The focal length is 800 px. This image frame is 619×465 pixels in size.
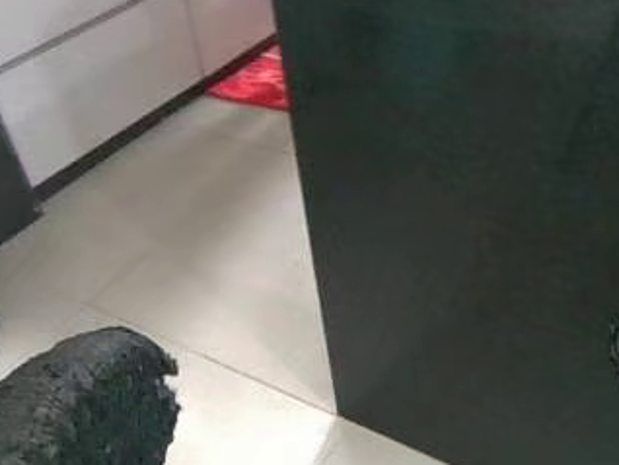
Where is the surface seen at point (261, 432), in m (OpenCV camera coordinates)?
(-0.059, 0.247, 0.970)

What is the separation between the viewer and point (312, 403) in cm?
99.7

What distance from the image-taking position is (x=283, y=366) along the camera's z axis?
1054 millimetres

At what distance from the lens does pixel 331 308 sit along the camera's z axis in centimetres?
88.0

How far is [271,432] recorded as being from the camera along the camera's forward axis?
3.177ft

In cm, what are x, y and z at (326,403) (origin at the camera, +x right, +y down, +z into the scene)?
(2.1, 21.7, 99.6)

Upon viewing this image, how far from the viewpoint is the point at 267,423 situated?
0.981m

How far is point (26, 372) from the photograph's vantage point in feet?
0.284

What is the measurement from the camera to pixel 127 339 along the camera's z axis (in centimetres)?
9.7

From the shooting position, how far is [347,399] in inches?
37.79

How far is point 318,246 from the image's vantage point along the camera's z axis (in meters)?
0.838
